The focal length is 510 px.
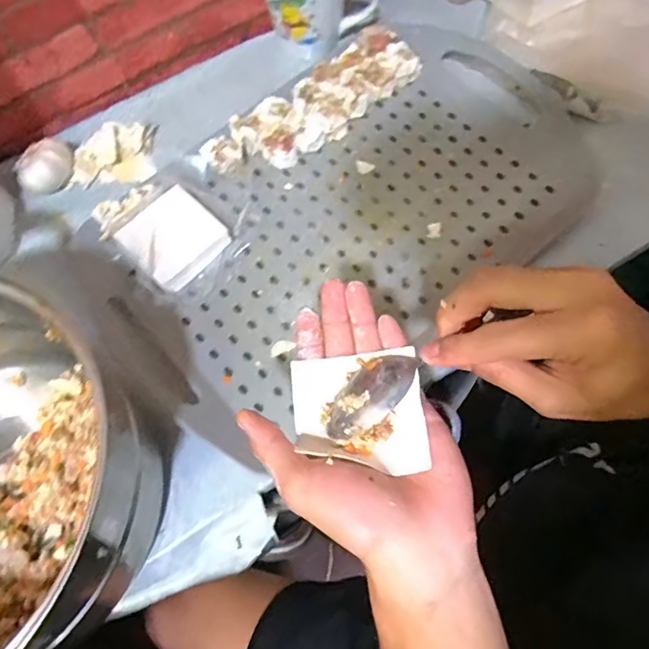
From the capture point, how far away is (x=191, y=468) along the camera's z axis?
0.412 meters

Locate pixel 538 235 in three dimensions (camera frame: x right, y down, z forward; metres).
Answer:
(0.195, -0.081, 0.468)

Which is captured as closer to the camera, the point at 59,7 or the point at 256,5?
the point at 59,7

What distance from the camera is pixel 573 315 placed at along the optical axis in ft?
0.801

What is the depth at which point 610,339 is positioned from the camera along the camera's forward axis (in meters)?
0.236

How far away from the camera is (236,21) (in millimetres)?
544

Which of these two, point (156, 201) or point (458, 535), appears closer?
point (458, 535)

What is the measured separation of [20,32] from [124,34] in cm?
9.1

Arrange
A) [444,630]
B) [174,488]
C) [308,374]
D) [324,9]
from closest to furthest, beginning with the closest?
[444,630], [308,374], [174,488], [324,9]

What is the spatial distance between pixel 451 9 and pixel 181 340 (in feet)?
1.592

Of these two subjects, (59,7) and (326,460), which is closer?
(326,460)

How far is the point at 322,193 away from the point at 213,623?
0.445m

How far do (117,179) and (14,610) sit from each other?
14.75 inches

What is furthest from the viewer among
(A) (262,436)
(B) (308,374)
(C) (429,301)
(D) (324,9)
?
(D) (324,9)

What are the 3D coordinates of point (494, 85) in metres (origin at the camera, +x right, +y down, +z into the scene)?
(0.173, -0.243, 0.521)

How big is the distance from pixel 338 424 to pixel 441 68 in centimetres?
42.0

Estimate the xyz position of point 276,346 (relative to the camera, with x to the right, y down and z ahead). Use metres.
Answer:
(-0.040, 0.019, 0.431)

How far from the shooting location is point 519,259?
0.459 meters

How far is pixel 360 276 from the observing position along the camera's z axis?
1.508 feet

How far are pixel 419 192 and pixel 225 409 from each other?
26.8cm

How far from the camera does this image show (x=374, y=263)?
0.464 metres

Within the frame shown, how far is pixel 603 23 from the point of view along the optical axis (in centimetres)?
53.2

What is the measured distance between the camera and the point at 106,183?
512 mm
